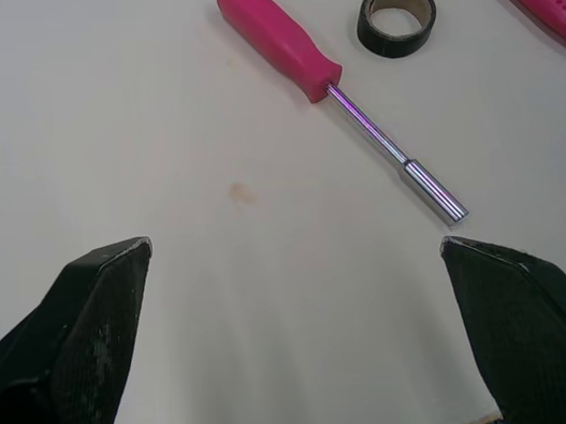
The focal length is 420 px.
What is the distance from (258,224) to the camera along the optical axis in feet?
0.62

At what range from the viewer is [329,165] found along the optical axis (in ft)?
0.66

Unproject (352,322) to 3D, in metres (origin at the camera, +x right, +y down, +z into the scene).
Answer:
(0.028, 0.045, 0.173)

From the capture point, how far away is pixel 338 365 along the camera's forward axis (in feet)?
0.55

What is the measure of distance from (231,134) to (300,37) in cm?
6.0

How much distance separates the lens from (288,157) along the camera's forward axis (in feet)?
0.67

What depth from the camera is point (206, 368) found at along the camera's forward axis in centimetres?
16.7

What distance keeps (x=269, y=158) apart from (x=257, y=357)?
0.297ft

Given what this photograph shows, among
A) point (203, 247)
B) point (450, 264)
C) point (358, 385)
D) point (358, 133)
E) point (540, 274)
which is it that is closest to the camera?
point (540, 274)

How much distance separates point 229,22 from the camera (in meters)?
0.23

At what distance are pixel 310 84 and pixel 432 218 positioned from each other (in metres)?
0.08

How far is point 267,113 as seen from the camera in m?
0.21

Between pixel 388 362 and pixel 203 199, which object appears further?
pixel 203 199

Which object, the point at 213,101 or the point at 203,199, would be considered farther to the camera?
the point at 213,101

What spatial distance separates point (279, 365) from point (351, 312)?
0.04 metres

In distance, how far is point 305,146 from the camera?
0.672 feet

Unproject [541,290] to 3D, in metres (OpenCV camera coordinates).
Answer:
(0.042, 0.013, 0.070)

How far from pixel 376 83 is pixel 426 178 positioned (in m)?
0.06

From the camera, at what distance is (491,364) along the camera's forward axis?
0.272ft

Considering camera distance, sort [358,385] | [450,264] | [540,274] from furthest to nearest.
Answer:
1. [358,385]
2. [450,264]
3. [540,274]

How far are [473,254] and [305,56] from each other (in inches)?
5.79

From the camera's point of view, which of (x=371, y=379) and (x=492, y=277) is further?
(x=371, y=379)

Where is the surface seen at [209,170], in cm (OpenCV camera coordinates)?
(-3.5, -2.0, 20.0)
